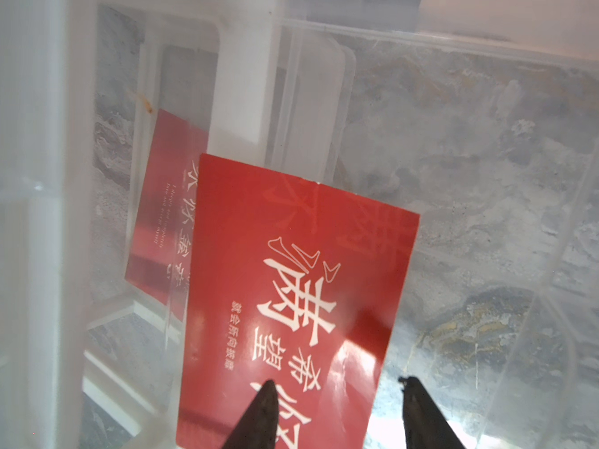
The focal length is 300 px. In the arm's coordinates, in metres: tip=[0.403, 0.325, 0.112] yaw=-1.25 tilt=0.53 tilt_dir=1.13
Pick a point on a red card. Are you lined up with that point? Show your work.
Red card: at (299, 262)
Where the gripper would land: (354, 383)
Offset right in the picture ≈ -0.021 m
Offset up in the picture ≈ 0.038 m
Picture right, in the arm's axes = (cos(yaw), sin(yaw)) = (cos(-1.25), sin(-1.25)) = (0.315, -0.949)
Picture up, in the arm's axes = (-sin(yaw), cos(yaw)) = (0.949, 0.315)
Move = offset right × picture right + offset up × picture up = -0.021 × (0.315, -0.949) + 0.038 × (0.949, 0.315) = (0.029, 0.032) m
Goal = tip + move = (0.403, 0.325) + (0.029, 0.032) = (0.432, 0.357) m
Length of the move = √(0.029² + 0.032²) = 0.043 m
Lined up (within 0.02 m)? 0.043 ≥ 0.02, so no
